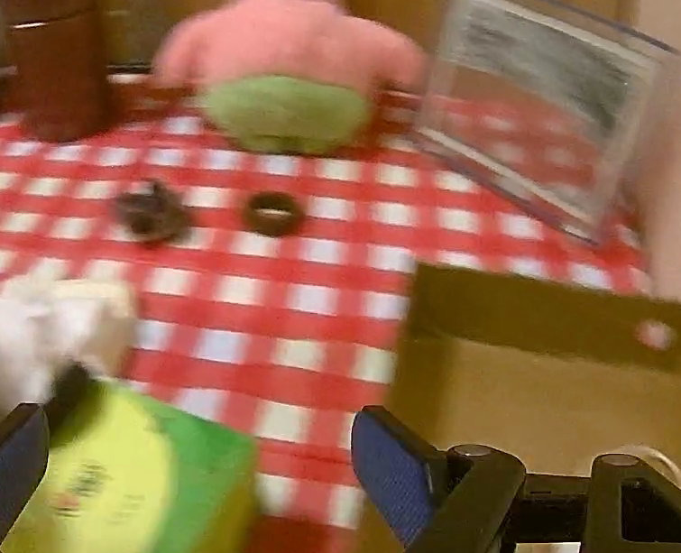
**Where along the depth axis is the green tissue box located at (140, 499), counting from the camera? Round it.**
28cm

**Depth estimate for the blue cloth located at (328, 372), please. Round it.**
blue cloth not visible

